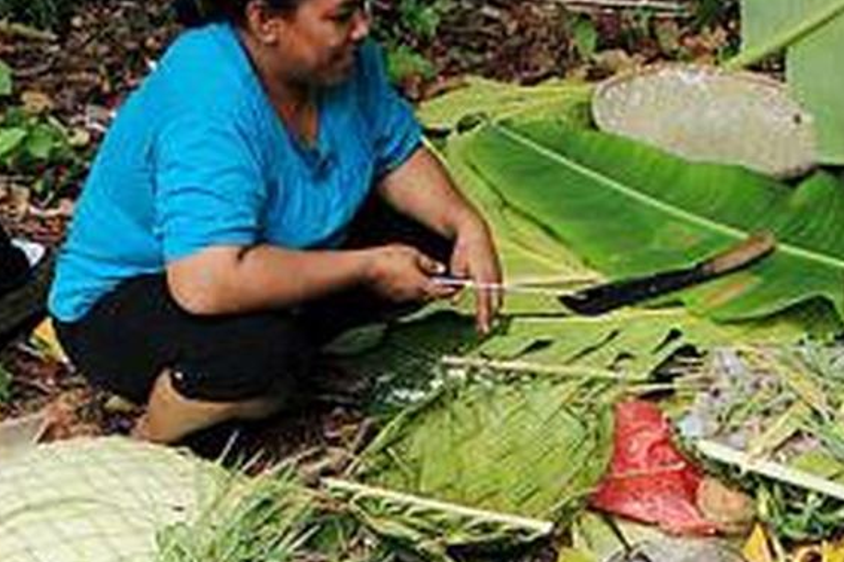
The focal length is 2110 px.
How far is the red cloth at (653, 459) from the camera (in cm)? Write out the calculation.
Endpoints: (651, 402), (652, 526)
Physical span ≈ 19.0 cm
Apparent span = sqrt((652 - 651)^2 + (526 - 402)^2) = 124 px
Distance from the camera = focal length * physical span / apparent span = 2110 * 19.0 / 124 = 323.3 cm
